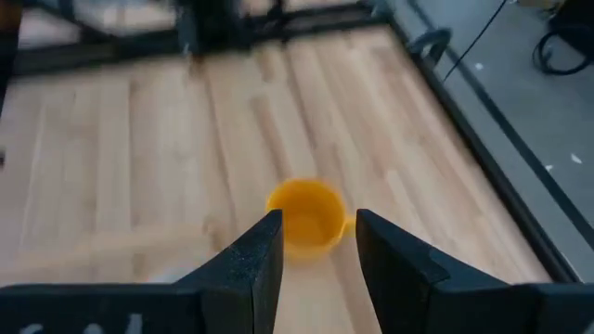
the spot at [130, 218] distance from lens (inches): 16.2
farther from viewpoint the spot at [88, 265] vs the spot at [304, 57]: spot at [304, 57]
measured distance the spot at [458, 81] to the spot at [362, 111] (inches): 62.3
